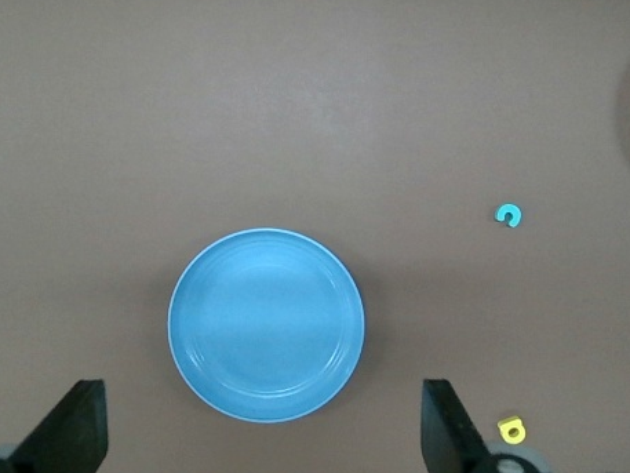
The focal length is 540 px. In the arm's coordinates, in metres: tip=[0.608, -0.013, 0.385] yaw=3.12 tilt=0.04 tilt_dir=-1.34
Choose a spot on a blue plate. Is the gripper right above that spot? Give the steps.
Blue plate: pixel (265, 306)
Where the gripper would land: (293, 231)
Error right in the image ≈ -0.031 m
Error up in the image ≈ -0.080 m
Image right, in the arm's axes = (cos(yaw), sin(yaw)) = (cos(3.12), sin(3.12)) = (-1.000, 0.022)
Image up, in the arm's axes = (-sin(yaw), cos(yaw)) = (-0.022, -1.000)
Move = error right × image right + error up × image up = -0.031 × (-1.000, 0.022) + (-0.080) × (-0.022, -1.000) = (0.033, 0.079) m
New position = tip + move = (0.608, -0.013) + (0.033, 0.079) = (0.641, 0.066) m
Length of the move = √(0.033² + 0.079²) = 0.086 m
Lined up (within 0.02 m)? 0.086 ≥ 0.02, so no
